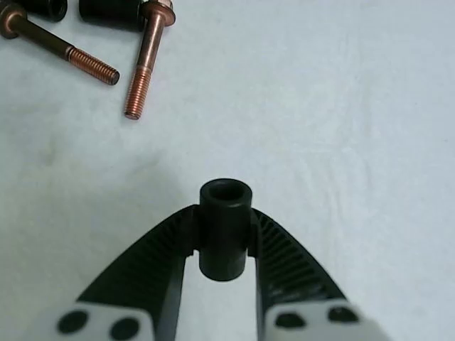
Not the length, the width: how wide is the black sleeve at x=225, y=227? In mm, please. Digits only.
20

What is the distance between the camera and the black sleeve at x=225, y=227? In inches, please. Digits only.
4.7

